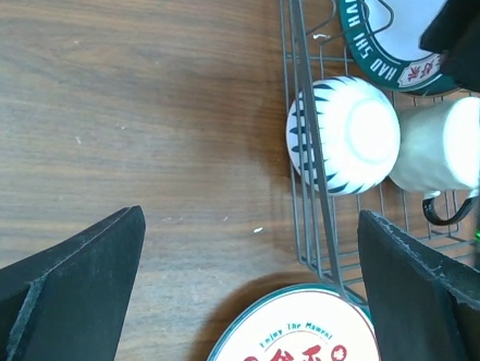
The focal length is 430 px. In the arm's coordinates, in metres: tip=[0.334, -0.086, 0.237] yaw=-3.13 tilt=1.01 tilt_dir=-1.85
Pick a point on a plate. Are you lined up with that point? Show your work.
Plate: at (300, 346)
Where the gripper would land if lowered vertically: (146, 201)
Offset right in the picture ≈ 0.145 m
Offset up in the picture ≈ -0.137 m
Picture right, in the arm's axes = (cos(yaw), sin(yaw)) = (cos(-3.13), sin(-3.13)) = (-1.000, -0.012)
Picture up, in the arm's axes = (-sin(yaw), cos(yaw)) = (0.012, -1.000)
Move = offset right × picture right + offset up × picture up = 0.145 × (-1.000, -0.012) + (-0.137) × (0.012, -1.000) = (-0.147, 0.135) m
Goal = tip + move = (0.334, -0.086) + (-0.147, 0.135) = (0.187, 0.049) m
Distance to move = √((-0.147)² + 0.135²) = 0.200 m
Lined up (within 0.02 m)? 0.200 ≥ 0.02, so no
